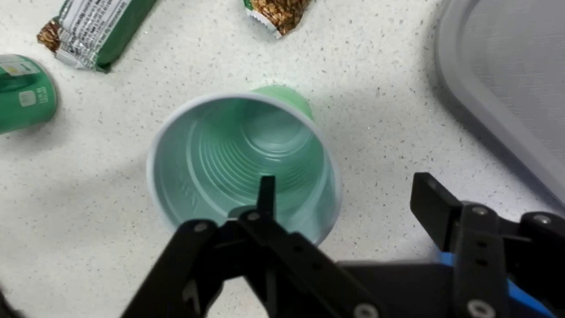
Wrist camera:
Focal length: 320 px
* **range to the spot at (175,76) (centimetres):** 25.5
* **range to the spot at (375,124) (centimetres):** 25.1
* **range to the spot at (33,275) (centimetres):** 35.6
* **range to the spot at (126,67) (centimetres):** 25.7
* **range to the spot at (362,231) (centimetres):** 28.7
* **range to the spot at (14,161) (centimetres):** 30.3
